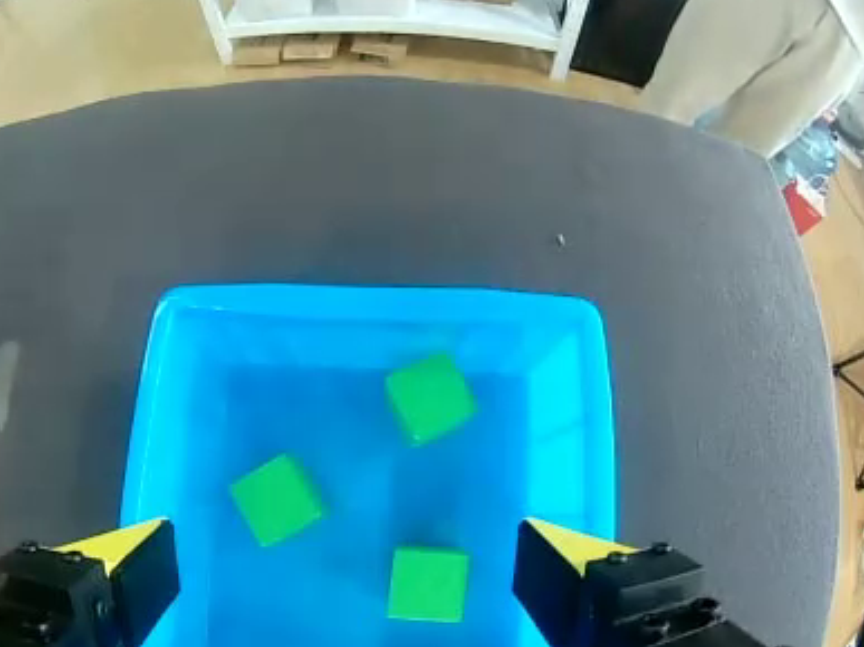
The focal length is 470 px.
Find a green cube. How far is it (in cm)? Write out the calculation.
Position in the image: (275, 498)
Endpoints: (259, 470), (297, 533)
Apparent size = √((297 − 259)² + (533 − 470)²) = 74 px
Real size ≈ 3.1 cm
Distance from the camera = focal length × real size / apparent size = 470 × 3.1 / 74 = 19.7 cm
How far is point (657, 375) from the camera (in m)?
0.221
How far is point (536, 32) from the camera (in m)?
1.069
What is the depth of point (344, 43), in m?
1.268
